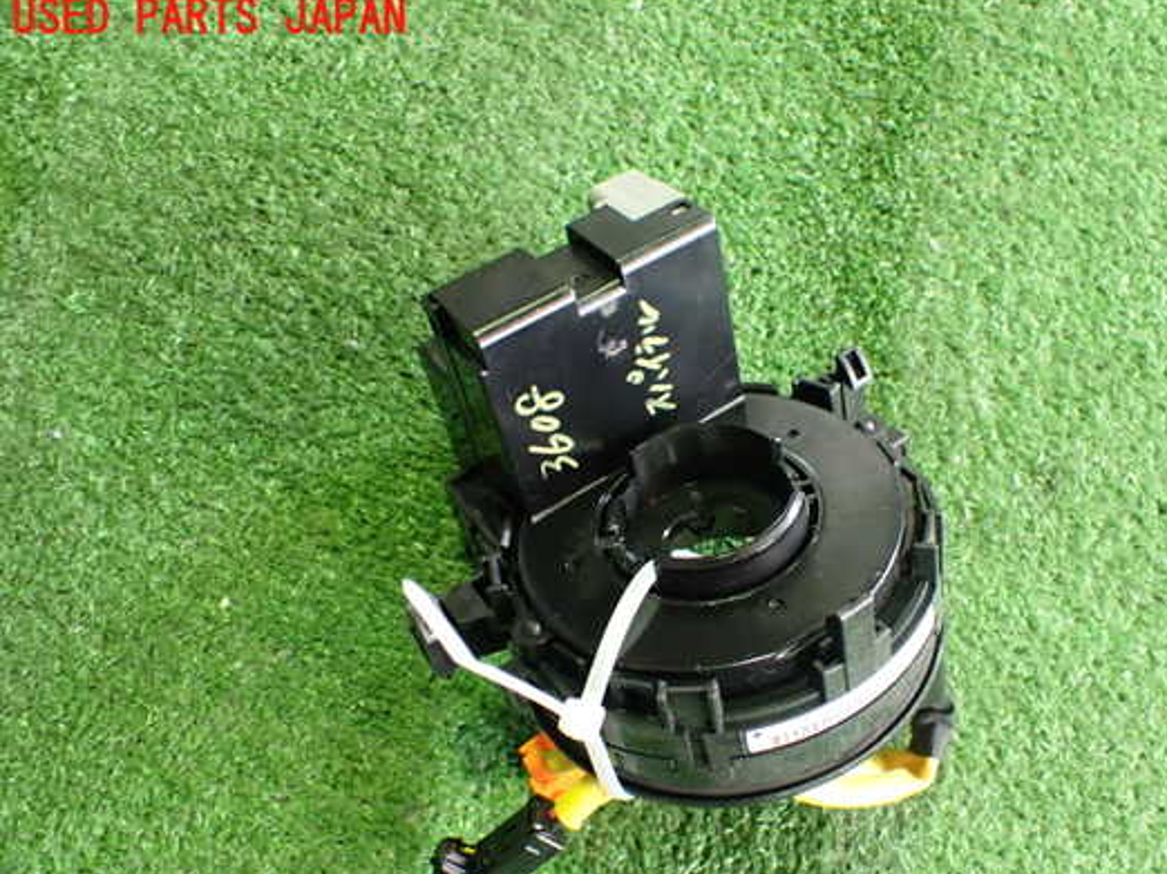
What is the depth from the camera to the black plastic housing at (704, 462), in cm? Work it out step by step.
Opposite edges: (653, 179), (657, 800)
Real size across the view ≈ 14.6 cm
Size in the image = √((657 - 653)² + (800 - 179)²) = 621 px
Focal length ≈ 1160 px
Distance = focal length · real size / size in the image = 1160 · 14.6 / 621 = 27.3 cm
